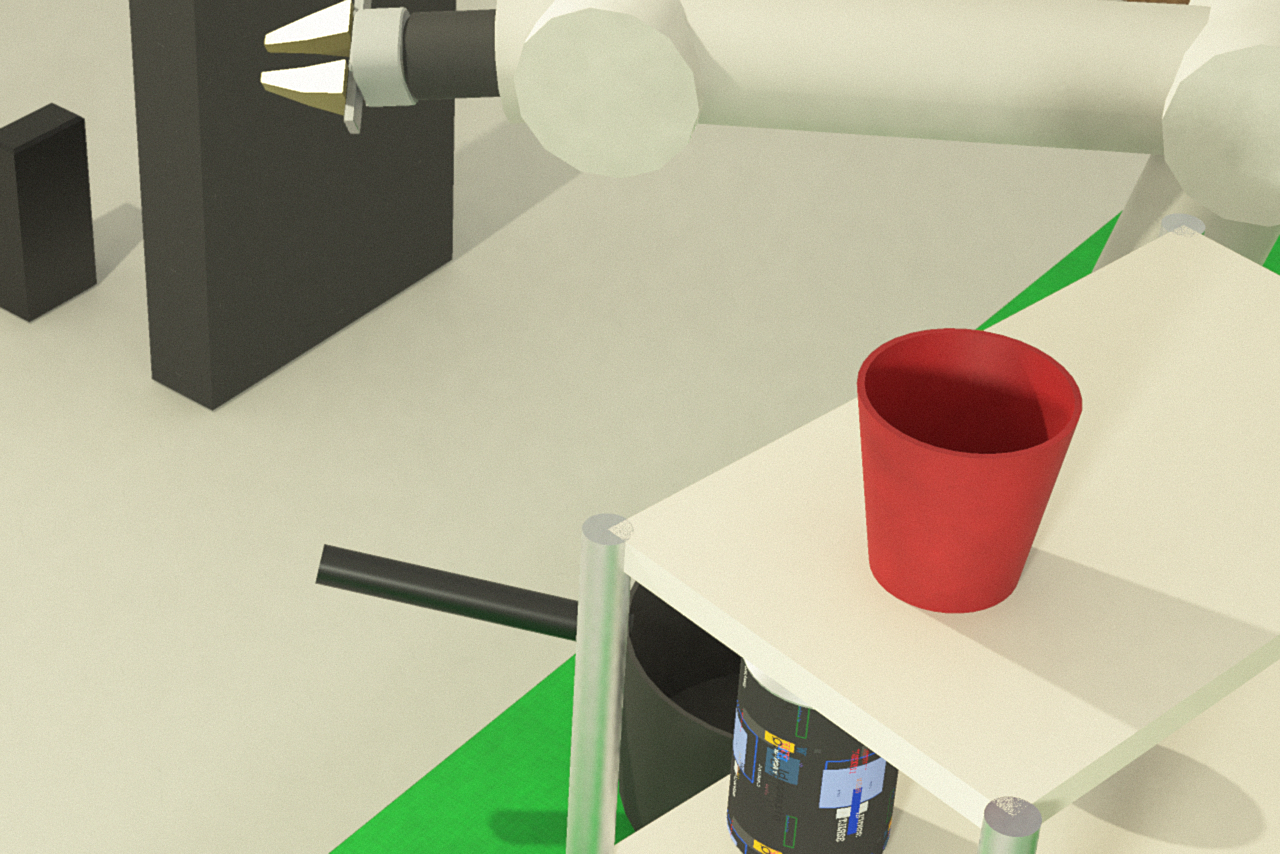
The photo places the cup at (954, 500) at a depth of 3.5 feet.
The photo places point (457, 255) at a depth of 10.4 feet.
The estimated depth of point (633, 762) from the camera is 5.1 feet.
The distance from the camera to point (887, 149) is 11.2 feet.
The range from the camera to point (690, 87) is 5.1 feet.
